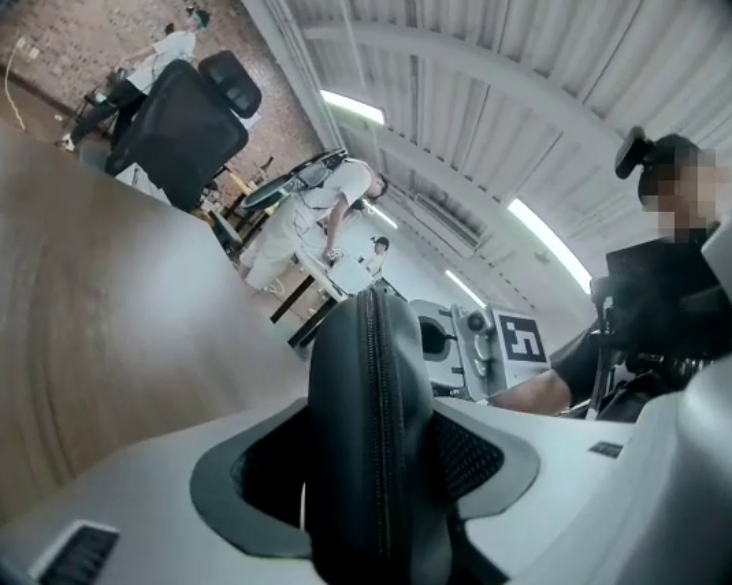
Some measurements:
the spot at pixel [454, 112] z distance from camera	1.75 m
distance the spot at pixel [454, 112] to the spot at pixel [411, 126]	0.87 m
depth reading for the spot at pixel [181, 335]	0.20 m
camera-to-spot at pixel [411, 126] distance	2.44 m
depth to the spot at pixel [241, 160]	2.80 m
